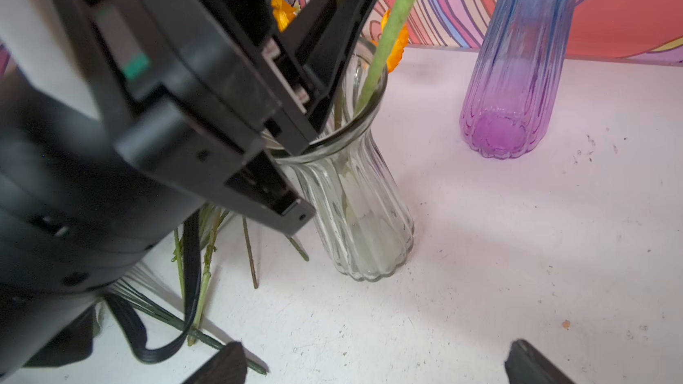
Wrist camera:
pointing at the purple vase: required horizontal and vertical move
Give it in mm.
145 mm to the right, 48 mm up
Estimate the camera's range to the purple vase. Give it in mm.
288 mm
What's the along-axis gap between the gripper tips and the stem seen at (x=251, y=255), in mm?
228 mm
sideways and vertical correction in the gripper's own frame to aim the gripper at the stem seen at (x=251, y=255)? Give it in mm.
158 mm to the left, 134 mm down
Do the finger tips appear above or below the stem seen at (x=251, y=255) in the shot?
below
